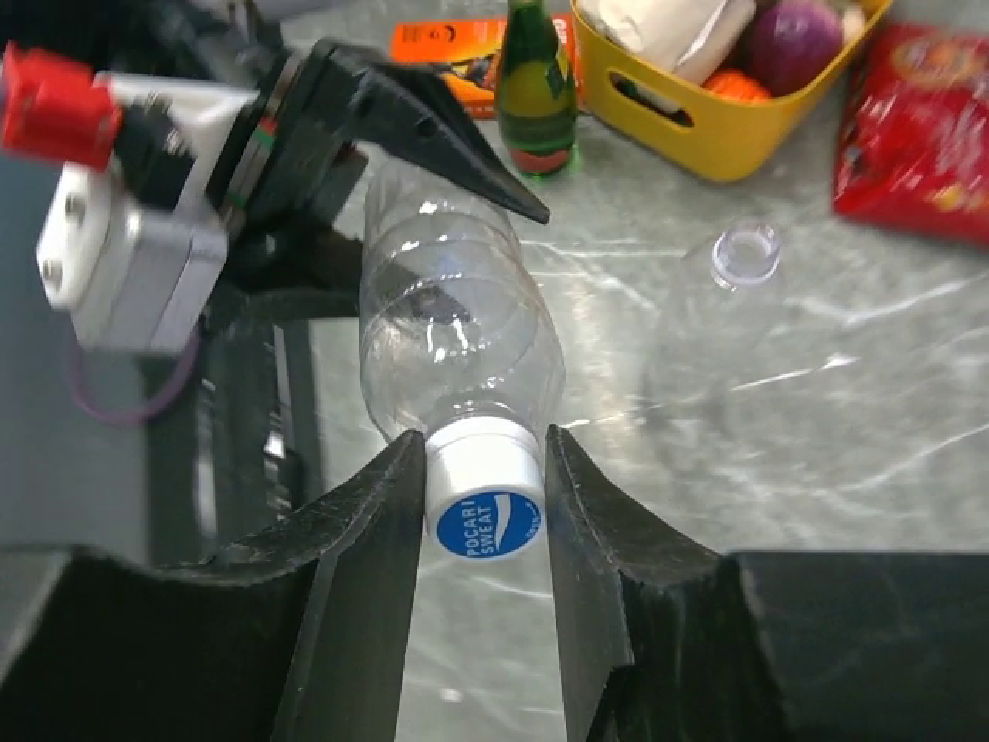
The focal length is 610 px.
Query: What are the coordinates, in cm, of the bottle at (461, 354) in a camera-centered frame with axes x right, y up, z forward?
Result: (-1.2, 0.3, 16.3)
